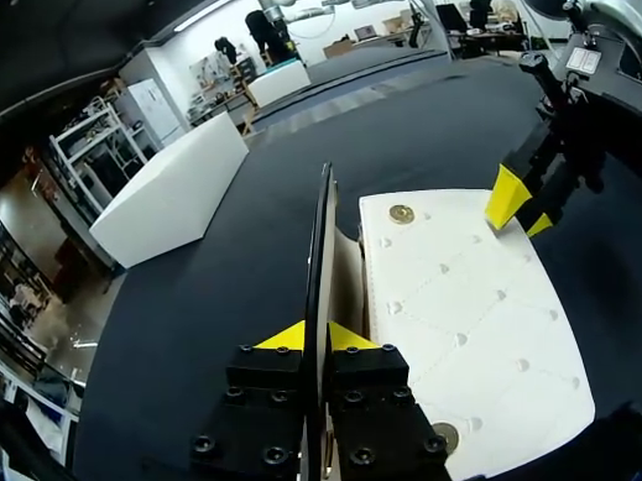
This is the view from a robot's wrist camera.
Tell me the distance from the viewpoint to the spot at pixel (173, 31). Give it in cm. Estimated at 329 cm.
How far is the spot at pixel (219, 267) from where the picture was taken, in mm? 367 mm from the camera.
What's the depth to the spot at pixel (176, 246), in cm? It's 47 cm away.
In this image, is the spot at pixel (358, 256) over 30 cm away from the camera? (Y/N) N
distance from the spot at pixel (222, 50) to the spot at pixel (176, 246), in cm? That's roughly 473 cm.
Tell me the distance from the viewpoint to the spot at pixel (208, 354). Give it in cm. About 26 cm from the camera.
